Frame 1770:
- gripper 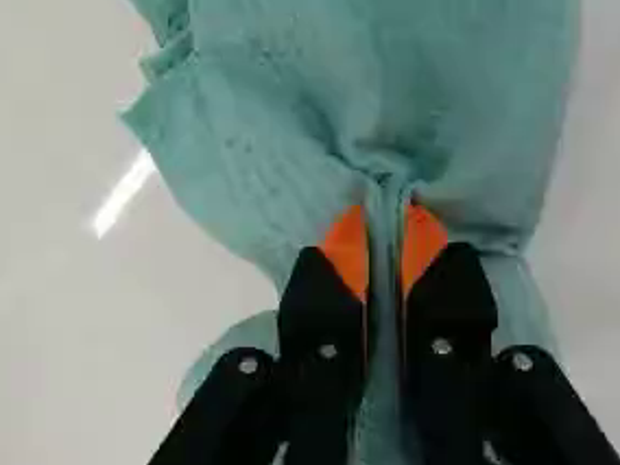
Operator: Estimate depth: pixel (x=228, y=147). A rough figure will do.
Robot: 0.18 m
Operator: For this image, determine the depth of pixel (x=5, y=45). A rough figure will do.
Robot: 0.29 m
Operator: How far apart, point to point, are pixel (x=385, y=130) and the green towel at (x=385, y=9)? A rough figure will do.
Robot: 0.04 m
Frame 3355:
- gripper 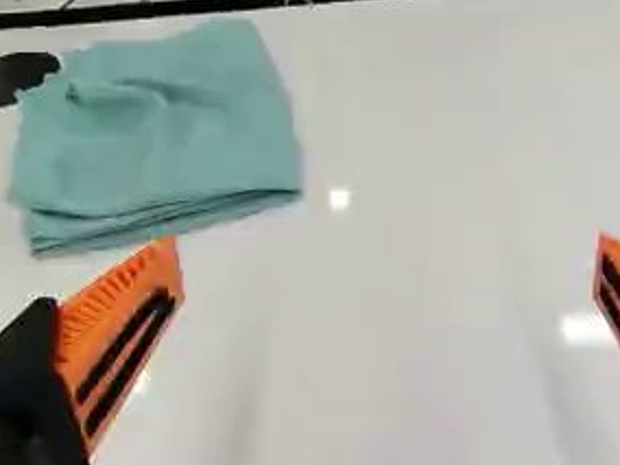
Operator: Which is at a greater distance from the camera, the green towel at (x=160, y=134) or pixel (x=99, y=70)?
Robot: Pixel (x=99, y=70)
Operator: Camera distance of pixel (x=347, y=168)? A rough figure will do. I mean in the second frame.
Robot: 0.38 m
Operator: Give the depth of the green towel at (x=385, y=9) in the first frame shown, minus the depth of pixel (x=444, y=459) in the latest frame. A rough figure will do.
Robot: -0.10 m
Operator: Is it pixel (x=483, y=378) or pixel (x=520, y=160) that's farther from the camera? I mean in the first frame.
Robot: Pixel (x=520, y=160)
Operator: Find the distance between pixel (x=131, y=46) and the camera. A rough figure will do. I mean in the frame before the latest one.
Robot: 0.25 m
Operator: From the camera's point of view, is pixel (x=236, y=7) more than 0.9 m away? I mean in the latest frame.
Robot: No
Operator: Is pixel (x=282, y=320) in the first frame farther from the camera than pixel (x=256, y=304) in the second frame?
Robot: No
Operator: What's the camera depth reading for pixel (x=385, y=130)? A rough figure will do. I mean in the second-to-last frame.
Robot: 0.16 m
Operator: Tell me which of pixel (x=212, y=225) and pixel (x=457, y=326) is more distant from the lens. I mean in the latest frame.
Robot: Pixel (x=212, y=225)
